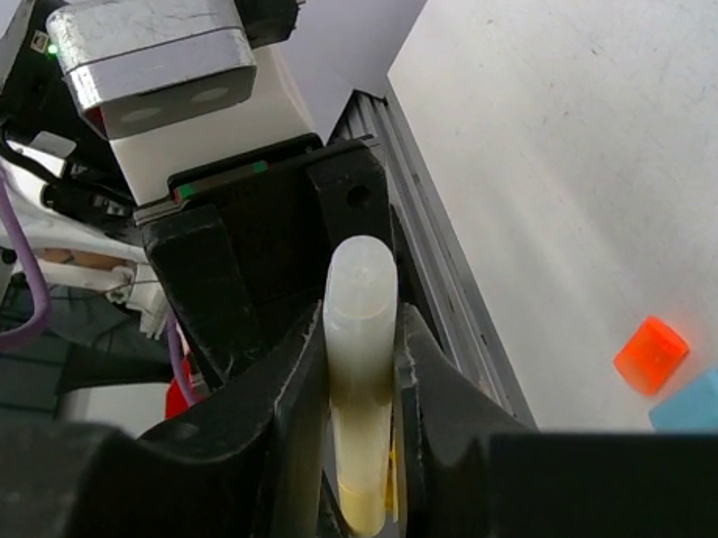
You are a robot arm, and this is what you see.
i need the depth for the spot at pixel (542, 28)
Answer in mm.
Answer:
459
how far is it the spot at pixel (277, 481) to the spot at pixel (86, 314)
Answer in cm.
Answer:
186.6
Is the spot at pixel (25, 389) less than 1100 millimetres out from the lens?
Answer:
no
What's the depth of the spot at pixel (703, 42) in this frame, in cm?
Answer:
32.0
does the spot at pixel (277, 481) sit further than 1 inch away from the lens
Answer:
yes
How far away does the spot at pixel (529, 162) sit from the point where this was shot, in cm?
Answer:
43.4
